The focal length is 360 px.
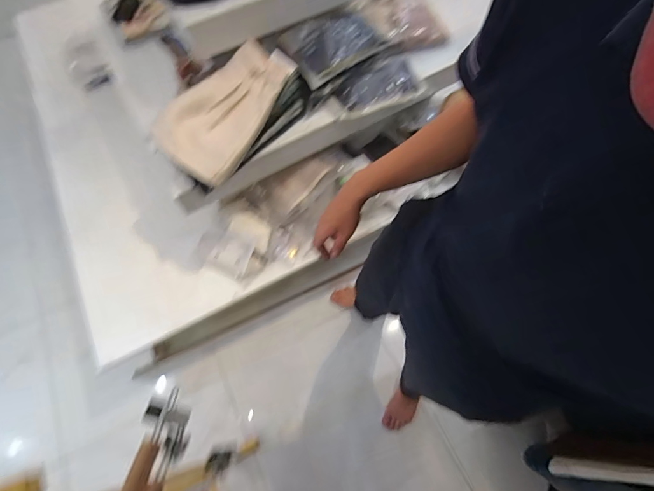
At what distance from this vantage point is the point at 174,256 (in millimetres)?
1235

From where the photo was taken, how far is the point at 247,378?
53.00 inches

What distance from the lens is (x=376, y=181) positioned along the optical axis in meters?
0.574

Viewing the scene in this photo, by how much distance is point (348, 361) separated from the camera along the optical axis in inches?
54.77

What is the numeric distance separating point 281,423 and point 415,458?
1.551ft

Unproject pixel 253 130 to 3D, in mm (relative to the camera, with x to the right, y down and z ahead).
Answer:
(-207, -323, 1024)

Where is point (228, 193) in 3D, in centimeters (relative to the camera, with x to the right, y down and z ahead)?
(-30.8, -16.5, 114.2)

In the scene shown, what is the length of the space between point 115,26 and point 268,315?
1229mm

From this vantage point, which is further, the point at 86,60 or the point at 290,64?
the point at 86,60

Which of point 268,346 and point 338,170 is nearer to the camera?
point 338,170

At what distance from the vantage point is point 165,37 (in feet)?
4.422

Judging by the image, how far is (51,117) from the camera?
162.8 centimetres

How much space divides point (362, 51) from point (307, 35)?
0.176 m

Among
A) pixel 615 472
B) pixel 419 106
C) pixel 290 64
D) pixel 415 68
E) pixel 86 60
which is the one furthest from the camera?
pixel 86 60

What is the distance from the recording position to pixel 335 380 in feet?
4.491

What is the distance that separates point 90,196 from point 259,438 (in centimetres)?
125.1

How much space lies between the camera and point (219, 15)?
0.938m

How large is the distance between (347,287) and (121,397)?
35.28 inches

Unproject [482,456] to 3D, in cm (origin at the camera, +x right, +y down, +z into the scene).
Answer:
(53.1, 72.0, 124.2)

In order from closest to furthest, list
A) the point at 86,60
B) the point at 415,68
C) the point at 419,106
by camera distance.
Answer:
the point at 415,68, the point at 419,106, the point at 86,60

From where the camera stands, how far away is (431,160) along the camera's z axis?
0.554 metres

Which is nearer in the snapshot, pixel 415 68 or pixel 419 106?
pixel 415 68

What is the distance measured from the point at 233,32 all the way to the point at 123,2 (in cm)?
74.6
